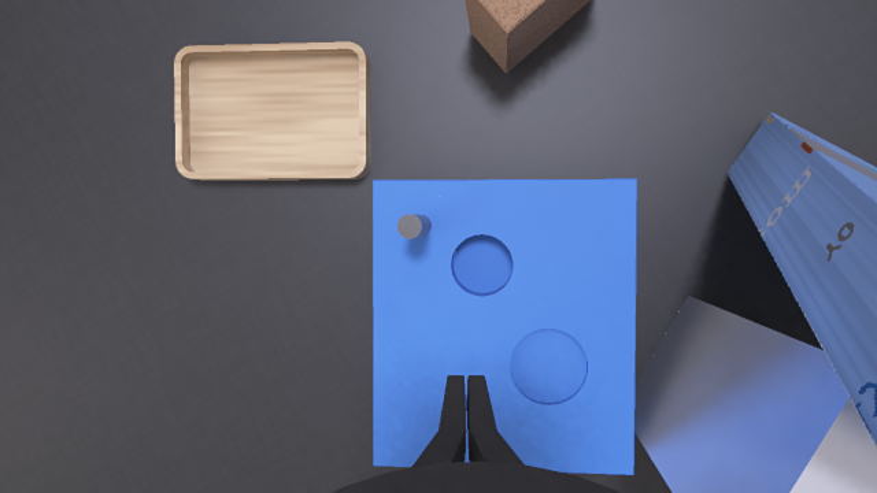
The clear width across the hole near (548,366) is 29 mm.
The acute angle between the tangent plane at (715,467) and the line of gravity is 0 deg.
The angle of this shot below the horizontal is 84 deg.
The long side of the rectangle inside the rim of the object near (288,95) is 80 mm.
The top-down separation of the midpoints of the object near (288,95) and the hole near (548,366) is 156 mm.
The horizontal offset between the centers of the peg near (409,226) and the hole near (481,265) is 27 mm.
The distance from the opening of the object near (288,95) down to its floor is 8 mm.
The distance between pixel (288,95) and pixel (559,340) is 159 mm.
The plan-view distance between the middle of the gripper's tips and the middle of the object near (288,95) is 130 mm.
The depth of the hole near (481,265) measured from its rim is 12 mm.
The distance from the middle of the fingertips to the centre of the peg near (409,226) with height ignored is 47 mm.
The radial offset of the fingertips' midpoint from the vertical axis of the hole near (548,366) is 29 mm.
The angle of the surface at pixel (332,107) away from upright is 90 deg.
